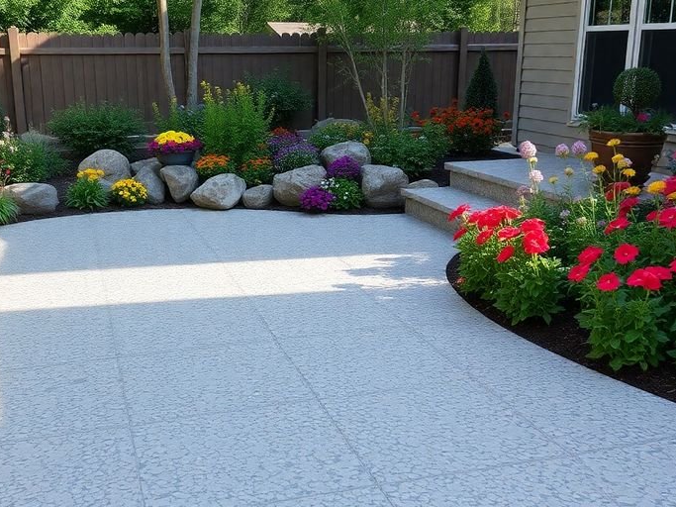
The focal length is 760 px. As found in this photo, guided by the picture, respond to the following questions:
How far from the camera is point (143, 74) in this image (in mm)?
11468

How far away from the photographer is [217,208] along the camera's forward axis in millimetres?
8026

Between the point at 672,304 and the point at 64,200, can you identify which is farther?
the point at 64,200

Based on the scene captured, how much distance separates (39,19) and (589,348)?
55.8ft

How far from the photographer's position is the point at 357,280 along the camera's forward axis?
18.1 feet

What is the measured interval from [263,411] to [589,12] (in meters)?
6.32

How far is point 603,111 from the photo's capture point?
21.9 feet

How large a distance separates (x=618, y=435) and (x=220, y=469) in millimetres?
1672

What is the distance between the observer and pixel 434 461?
9.99ft

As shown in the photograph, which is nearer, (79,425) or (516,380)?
(79,425)

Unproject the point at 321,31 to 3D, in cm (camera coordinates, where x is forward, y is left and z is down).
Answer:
(1238, 28, -360)

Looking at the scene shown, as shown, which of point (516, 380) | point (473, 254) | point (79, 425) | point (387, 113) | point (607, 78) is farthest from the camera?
point (387, 113)

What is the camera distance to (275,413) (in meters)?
3.43

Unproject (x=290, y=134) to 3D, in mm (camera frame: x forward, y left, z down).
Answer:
(10184, 638, -1594)

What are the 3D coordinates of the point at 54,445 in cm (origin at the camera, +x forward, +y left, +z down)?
(310, 118, 80)

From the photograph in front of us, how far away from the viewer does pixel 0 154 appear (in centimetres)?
840

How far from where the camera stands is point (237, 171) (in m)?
8.59

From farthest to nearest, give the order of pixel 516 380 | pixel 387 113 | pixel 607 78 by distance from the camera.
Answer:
1. pixel 387 113
2. pixel 607 78
3. pixel 516 380

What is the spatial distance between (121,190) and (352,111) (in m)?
6.00

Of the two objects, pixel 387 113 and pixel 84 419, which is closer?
pixel 84 419

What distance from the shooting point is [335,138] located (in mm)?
9455

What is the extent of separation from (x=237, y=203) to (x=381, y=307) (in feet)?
12.1

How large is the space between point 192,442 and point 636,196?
163 inches
